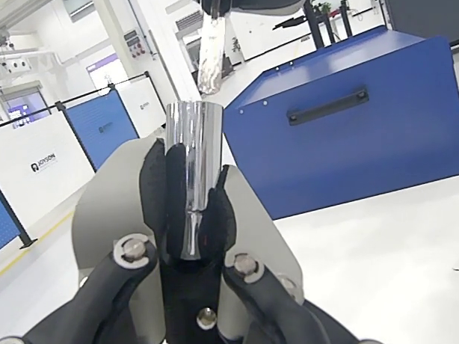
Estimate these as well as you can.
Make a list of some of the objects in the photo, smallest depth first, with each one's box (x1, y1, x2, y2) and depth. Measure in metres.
- blue partition panel: [66, 89, 138, 170], 5.147 m
- white partition panel: [117, 77, 165, 138], 6.280 m

